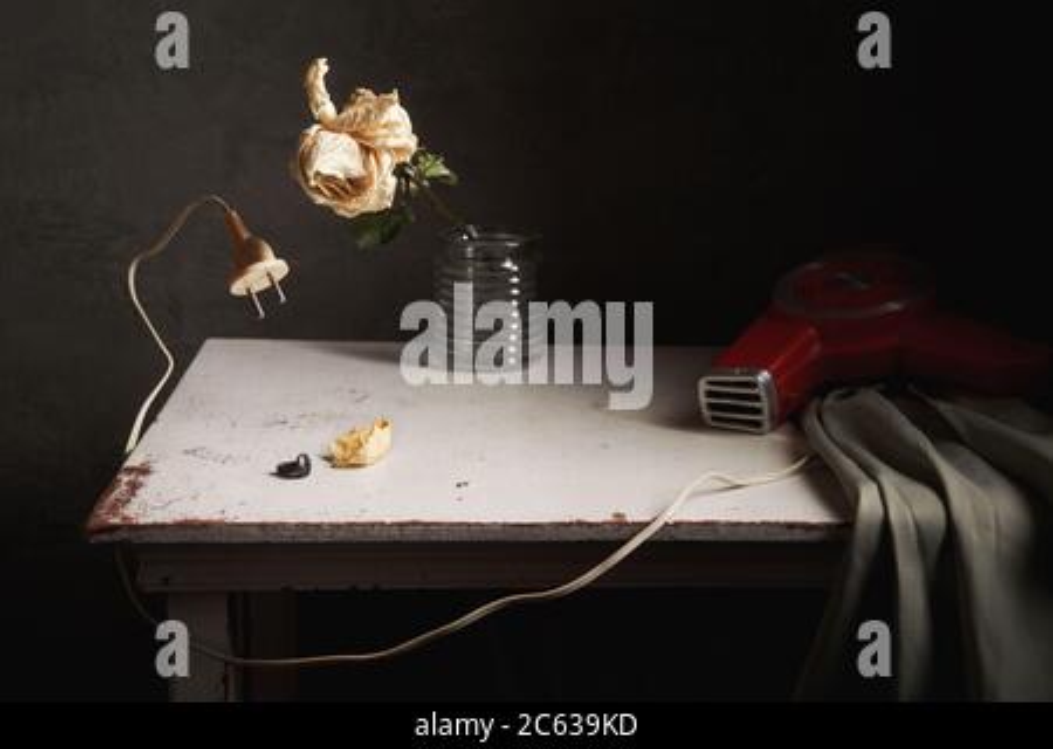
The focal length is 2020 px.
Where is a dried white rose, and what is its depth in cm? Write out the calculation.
Pixel: (352, 148)
Opposite edges: (324, 59), (359, 214)
Size in the image = sqrt((359 - 324)^2 + (214 - 59)^2) = 159 px
Physical size: about 10.0 cm
Depth = focal length * physical size / size in the image = 2020 * 10.0 / 159 = 127.0 cm
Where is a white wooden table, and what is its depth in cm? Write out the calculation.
Pixel: (438, 488)
Opposite edges: (94, 509), (831, 488)
Size in the image = sqrt((831 - 94)^2 + (509 - 488)^2) = 737 px
Physical size: about 43.5 cm
Depth = focal length * physical size / size in the image = 2020 * 43.5 / 737 = 119.2 cm
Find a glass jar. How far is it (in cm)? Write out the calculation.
Pixel: (480, 286)
Opposite edges: (480, 228), (492, 368)
Size in the image = sqrt((492 - 480)^2 + (368 - 228)^2) = 141 px
Physical size: about 9.8 cm
Depth = focal length * physical size / size in the image = 2020 * 9.8 / 141 = 140.4 cm
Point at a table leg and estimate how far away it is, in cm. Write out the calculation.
Pixel: (214, 635)
Opposite edges: (200, 593), (209, 701)
Size in the image = sqrt((209 - 200)^2 + (701 - 593)^2) = 108 px
Physical size: about 6.2 cm
Depth = focal length * physical size / size in the image = 2020 * 6.2 / 108 = 116.0 cm
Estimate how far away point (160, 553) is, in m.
1.153
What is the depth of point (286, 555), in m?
1.166
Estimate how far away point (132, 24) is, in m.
1.462
